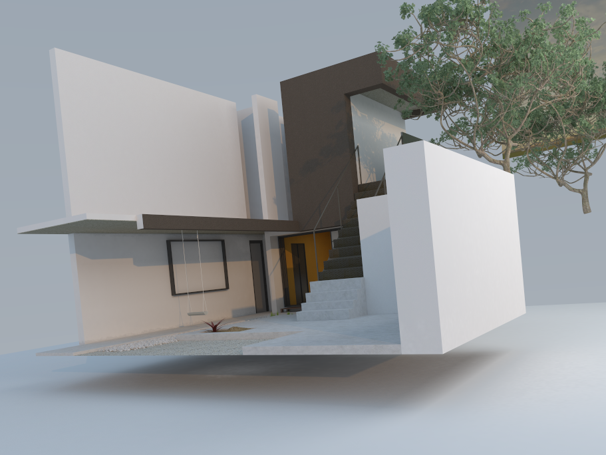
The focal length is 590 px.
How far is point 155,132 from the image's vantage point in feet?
45.1

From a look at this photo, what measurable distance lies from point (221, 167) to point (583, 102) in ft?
32.2

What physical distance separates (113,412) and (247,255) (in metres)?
8.35

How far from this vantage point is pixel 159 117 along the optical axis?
13906 mm

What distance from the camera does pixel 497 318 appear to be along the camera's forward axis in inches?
331

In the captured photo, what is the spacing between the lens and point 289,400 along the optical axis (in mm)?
7676

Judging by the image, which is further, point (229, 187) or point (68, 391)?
point (229, 187)

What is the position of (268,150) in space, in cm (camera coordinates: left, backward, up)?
(93, -1605, 205)

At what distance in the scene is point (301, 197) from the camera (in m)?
14.7

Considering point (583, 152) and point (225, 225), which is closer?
point (225, 225)

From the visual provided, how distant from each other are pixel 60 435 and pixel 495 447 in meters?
5.02

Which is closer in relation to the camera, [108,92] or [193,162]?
[108,92]

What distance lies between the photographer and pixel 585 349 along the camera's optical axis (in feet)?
31.0

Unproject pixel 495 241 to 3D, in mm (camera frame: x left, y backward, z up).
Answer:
(-2847, -8716, -215)

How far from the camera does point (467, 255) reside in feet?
24.6

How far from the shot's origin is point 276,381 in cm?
915

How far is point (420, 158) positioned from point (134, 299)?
26.3ft

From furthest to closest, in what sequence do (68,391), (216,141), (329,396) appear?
(216,141), (68,391), (329,396)

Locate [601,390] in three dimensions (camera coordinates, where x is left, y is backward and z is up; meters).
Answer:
(-3.44, -6.64, -1.88)

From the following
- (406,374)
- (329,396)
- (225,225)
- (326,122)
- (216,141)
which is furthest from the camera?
(216,141)

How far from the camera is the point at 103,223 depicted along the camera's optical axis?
10.3 meters

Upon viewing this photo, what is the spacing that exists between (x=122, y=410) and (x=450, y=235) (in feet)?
16.6

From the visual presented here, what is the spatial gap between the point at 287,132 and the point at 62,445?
10.1 m
